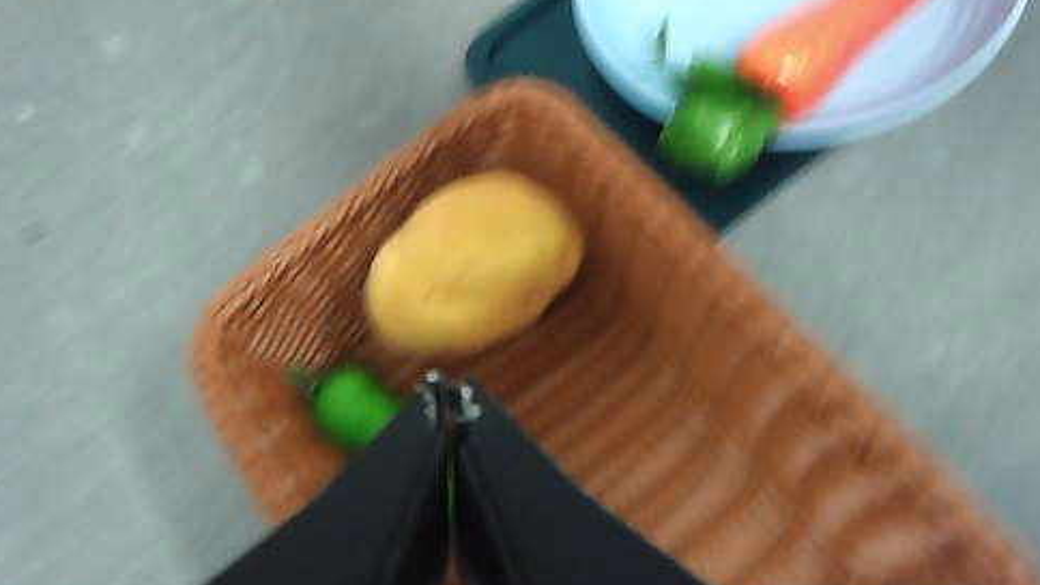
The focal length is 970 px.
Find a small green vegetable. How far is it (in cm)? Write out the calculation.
Position in the image: (351, 401)
Opposite edges: (315, 419), (369, 370)
Size in the image = √((369 − 315)² + (419 − 370)²) = 73 px
Actual size ≈ 3.0 cm
Distance = focal length × actual size / size in the image = 970 × 3.0 / 73 = 39.9 cm
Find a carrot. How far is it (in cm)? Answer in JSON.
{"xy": [800, 56], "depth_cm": 41.9}
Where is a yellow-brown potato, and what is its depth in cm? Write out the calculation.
Position in the image: (484, 254)
Opposite edges: (399, 347), (545, 189)
Size in the image = √((545 − 399)² + (347 − 189)²) = 215 px
Actual size ≈ 8.9 cm
Distance = focal length × actual size / size in the image = 970 × 8.9 / 215 = 40.2 cm
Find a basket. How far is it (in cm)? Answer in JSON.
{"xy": [665, 379], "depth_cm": 40.7}
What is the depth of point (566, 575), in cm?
8.1
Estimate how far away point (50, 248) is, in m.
0.541
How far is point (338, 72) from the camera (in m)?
0.542
